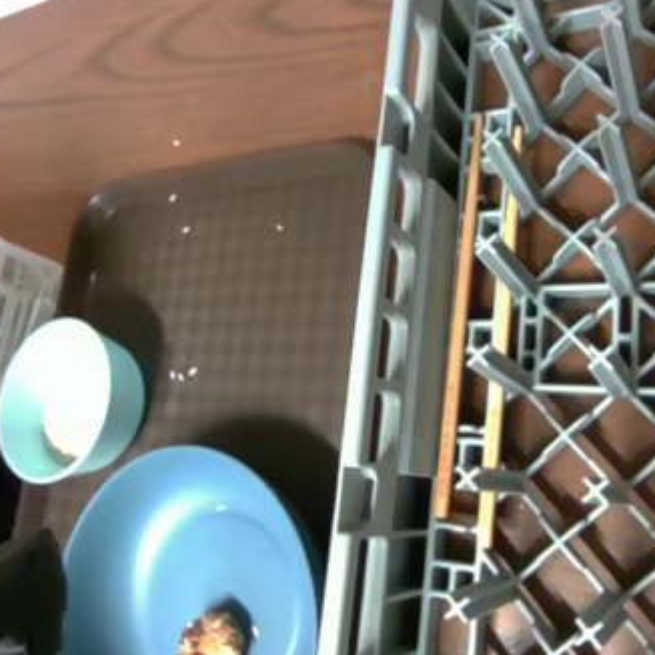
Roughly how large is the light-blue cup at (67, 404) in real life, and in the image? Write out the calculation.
True size: about 12.5 cm
Edge pixels: (21, 478), (110, 339)
Size in pixels = sqrt((110 - 21)^2 + (478 - 339)^2) = 165 px
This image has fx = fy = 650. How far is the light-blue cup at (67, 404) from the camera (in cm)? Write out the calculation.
Distance from the camera = focal length * true size / size in pixels = 650 * 12.5 / 165 = 49.2 cm
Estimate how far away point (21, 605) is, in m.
0.084
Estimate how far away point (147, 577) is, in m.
0.444
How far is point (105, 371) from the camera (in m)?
0.451
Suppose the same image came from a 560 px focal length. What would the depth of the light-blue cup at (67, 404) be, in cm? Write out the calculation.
Distance from the camera = focal length * true size / size in pixels = 560 * 12.5 / 165 = 42.4 cm
